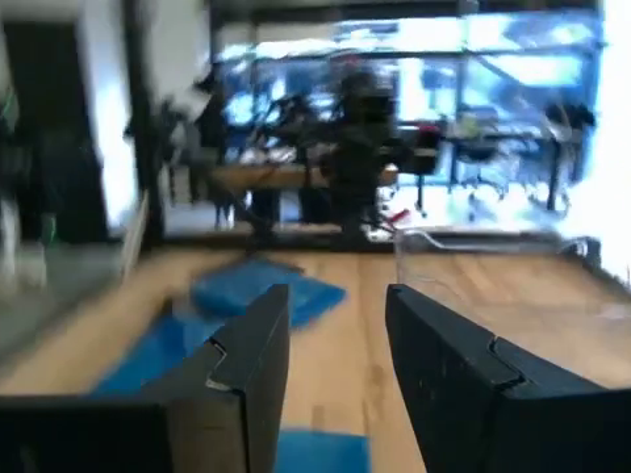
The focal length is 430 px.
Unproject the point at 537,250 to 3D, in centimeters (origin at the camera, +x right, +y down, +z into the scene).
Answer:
(38.8, 2.4, 75.5)

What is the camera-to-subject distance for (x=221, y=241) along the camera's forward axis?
2.582ft

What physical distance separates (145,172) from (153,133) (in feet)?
0.23

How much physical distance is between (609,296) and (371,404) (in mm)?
404

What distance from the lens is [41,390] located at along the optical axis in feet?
1.30

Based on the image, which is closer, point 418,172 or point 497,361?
point 497,361

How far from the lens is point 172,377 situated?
0.06 meters

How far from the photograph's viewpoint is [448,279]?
644 millimetres

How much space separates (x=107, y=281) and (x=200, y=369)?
0.66 metres

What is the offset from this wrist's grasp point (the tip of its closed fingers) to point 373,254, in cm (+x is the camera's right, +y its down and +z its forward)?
(9.4, 1.2, 64.4)

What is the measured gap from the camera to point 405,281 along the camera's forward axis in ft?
2.08

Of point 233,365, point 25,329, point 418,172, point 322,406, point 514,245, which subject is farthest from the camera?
point 514,245

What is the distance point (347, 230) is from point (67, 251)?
524 mm

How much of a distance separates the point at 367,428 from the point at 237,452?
32.7cm

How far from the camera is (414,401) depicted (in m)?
0.09

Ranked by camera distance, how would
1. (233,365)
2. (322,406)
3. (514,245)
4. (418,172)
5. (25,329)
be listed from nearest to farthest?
(233,365) → (322,406) → (25,329) → (418,172) → (514,245)

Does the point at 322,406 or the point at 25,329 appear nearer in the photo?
the point at 322,406

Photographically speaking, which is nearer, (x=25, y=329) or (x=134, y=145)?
(x=25, y=329)

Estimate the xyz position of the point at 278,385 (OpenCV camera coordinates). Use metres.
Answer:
(-0.007, 0.030, 0.084)

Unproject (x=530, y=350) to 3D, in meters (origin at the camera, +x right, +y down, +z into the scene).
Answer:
(0.229, 0.121, 0.459)

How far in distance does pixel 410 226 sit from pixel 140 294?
51.5 centimetres

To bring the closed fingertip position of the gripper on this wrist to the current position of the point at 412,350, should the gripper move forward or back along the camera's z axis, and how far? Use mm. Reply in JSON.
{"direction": "back", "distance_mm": 21}

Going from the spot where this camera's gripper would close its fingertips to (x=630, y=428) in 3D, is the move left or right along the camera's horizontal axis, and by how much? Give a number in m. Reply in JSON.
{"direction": "right", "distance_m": 0.020}

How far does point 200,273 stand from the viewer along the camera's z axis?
2.206 feet

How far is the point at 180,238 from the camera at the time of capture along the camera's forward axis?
79.7 cm

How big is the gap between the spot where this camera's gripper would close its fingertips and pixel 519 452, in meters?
0.06

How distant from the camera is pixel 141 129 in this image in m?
0.73
